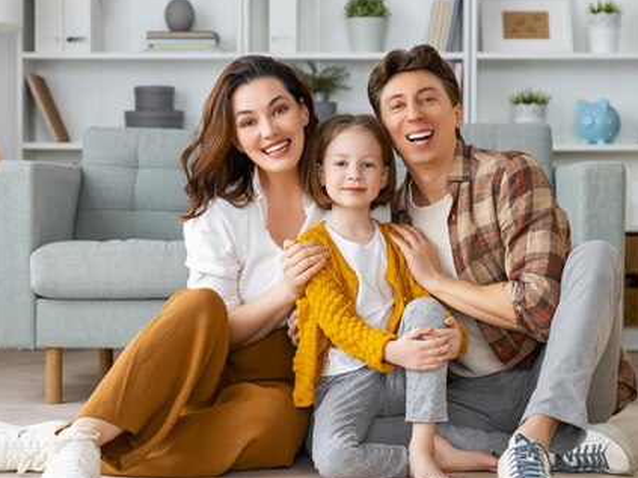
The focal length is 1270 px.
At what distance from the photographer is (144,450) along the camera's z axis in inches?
86.8

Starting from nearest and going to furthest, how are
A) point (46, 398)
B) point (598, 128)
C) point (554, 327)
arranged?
1. point (554, 327)
2. point (46, 398)
3. point (598, 128)

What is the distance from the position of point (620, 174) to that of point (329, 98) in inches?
73.4

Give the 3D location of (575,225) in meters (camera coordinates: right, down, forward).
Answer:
(0.67, -0.04, 3.32)

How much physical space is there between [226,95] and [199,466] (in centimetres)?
68

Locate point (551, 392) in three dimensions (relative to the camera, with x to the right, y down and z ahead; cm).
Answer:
(38, 25, 209)

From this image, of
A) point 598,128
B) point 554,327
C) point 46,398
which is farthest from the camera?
point 598,128

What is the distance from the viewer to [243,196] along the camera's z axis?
2388 mm

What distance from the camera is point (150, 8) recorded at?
16.6 ft

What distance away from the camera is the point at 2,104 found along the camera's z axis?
199 inches

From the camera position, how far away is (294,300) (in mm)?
2279

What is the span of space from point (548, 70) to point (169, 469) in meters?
3.15

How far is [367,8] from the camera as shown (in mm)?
4837

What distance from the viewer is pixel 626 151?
4.90 m

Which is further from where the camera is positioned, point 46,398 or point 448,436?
point 46,398

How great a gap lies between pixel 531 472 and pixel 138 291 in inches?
62.5

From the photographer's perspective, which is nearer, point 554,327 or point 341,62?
point 554,327

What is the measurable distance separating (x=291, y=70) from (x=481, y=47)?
2.65 m

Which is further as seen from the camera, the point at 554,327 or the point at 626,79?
the point at 626,79

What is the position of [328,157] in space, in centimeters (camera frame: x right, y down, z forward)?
(2, -15, 229)

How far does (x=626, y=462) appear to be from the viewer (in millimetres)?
2307

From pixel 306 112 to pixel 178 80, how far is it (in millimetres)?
2743

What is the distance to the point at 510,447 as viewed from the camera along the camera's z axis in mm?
2050
